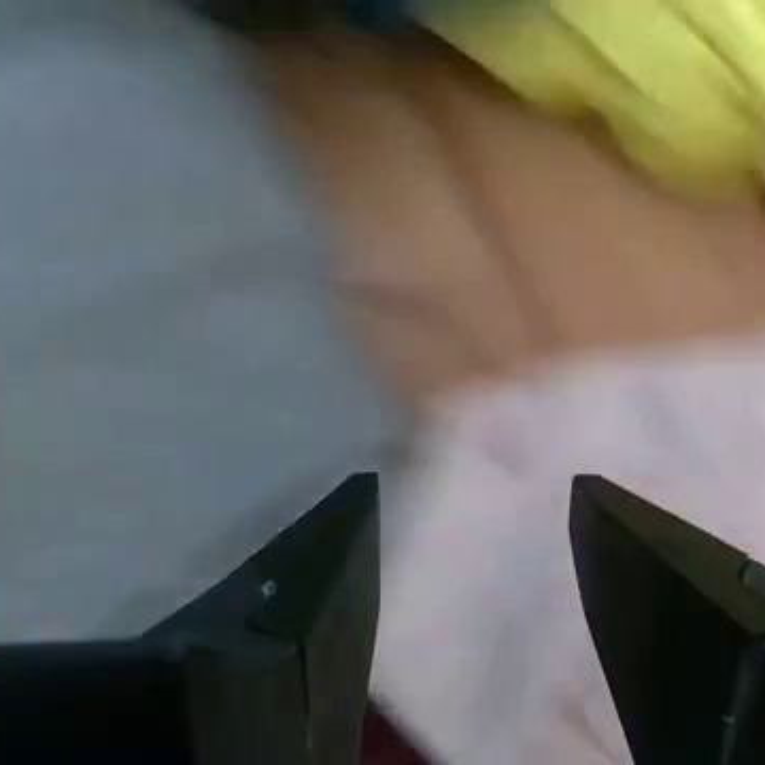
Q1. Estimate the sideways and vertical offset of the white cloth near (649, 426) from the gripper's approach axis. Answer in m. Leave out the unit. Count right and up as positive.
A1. 0.052, -0.024

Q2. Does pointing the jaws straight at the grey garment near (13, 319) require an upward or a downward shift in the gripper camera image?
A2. up

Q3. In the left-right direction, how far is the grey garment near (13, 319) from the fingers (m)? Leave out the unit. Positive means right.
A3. -0.095

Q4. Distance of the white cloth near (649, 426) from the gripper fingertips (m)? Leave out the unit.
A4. 0.101

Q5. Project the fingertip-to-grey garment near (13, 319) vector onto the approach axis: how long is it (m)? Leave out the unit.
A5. 0.038

